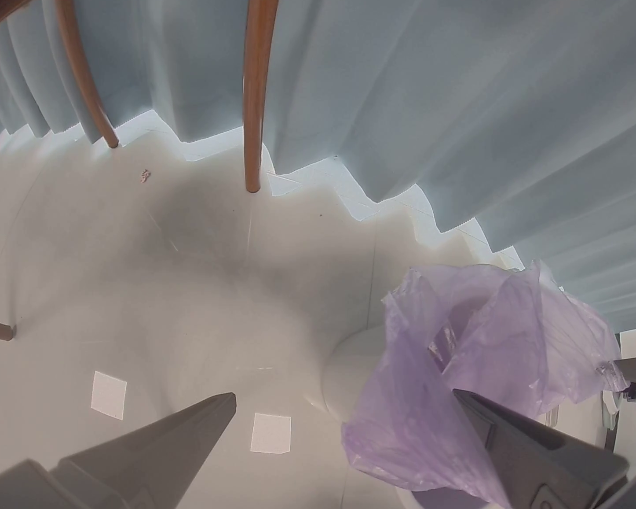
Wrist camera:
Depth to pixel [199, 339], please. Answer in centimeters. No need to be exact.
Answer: around 32cm
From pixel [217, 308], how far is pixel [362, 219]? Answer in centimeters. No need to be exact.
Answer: around 33cm
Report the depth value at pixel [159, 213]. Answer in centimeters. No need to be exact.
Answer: around 37cm
